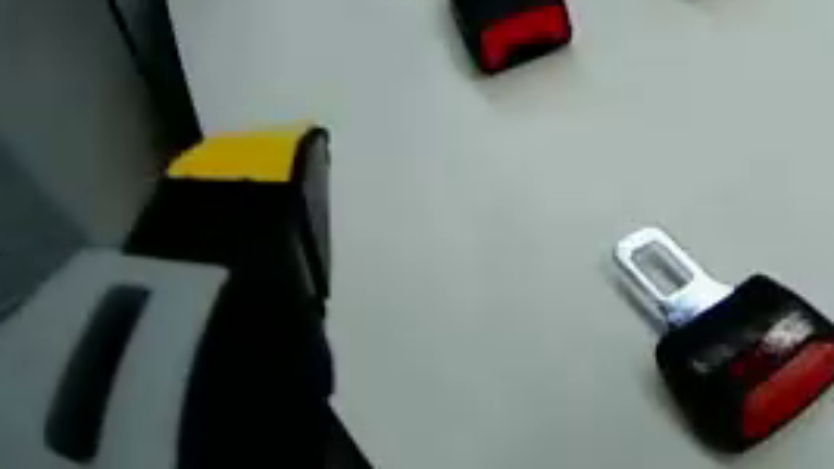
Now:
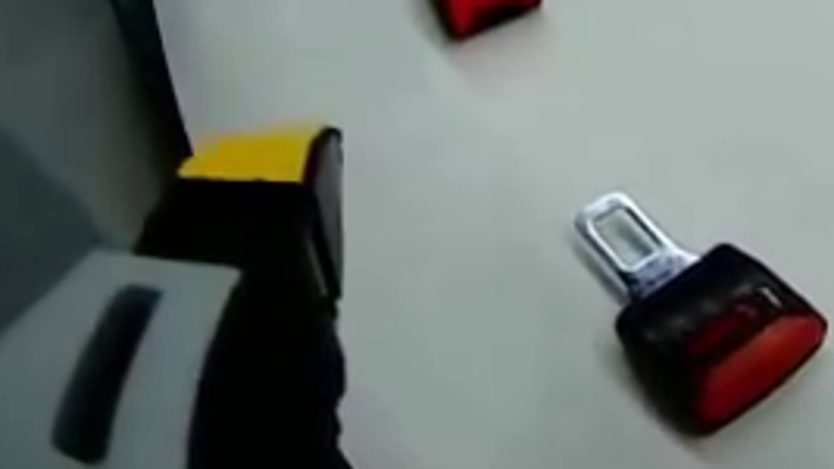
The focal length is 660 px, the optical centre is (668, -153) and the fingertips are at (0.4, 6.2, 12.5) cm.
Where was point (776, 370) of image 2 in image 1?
[807, 392]
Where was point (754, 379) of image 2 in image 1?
[787, 401]
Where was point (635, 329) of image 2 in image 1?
[675, 356]
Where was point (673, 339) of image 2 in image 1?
[713, 365]
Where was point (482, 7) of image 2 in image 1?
[514, 43]
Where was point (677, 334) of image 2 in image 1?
[717, 360]
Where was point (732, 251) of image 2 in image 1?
[766, 281]
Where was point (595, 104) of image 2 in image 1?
[626, 141]
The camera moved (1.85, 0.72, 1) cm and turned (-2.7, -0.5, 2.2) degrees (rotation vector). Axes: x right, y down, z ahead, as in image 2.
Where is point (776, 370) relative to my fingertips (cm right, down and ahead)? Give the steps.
Match in image 1: (807, 392)
Lens distortion: too large to triangulate
Depth ≈ 13.8 cm
Right of the camera ≈ 3.0 cm
Down from the camera ≈ 14.4 cm
From the fingertips = (right, down, depth) - fingertips = (3.0, 14.4, 13.8) - (0.4, 6.2, 12.5) = (2.6, 8.2, 1.3) cm
Between the fingers? no
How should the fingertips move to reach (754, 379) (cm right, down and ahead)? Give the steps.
Match in image 1: (787, 401)
Lens distortion: too large to triangulate
Depth ≈ 13.4 cm
Right of the camera ≈ 2.3 cm
Down from the camera ≈ 14.4 cm
From the fingertips = (right, down, depth) - fingertips = (2.3, 14.4, 13.4) - (0.4, 6.2, 12.5) = (1.9, 8.2, 0.9) cm
Between the fingers? no
